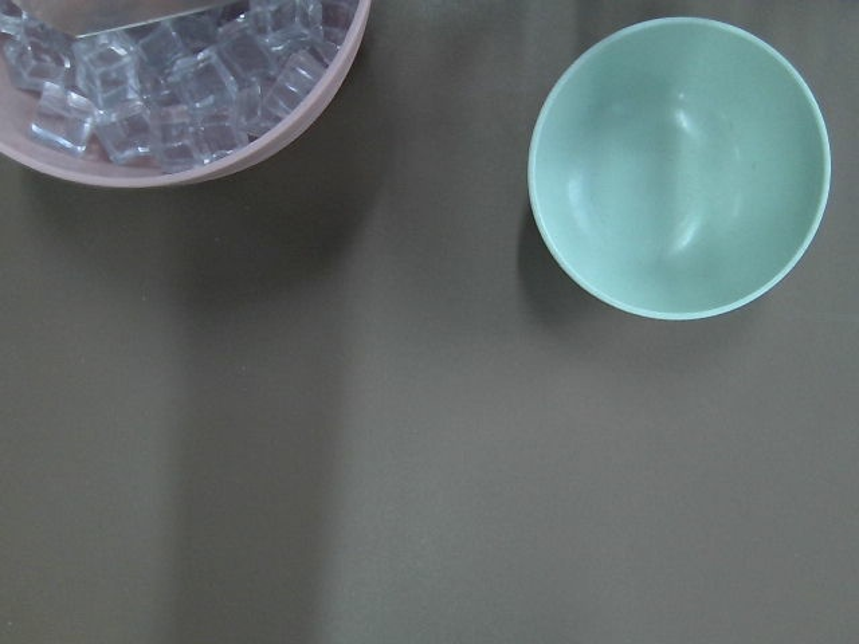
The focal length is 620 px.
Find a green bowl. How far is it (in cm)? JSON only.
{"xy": [678, 161], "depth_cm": 32.8}
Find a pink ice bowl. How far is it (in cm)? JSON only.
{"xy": [176, 81], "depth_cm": 28.0}
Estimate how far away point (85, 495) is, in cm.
34.7
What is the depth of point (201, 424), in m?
0.344
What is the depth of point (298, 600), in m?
0.347
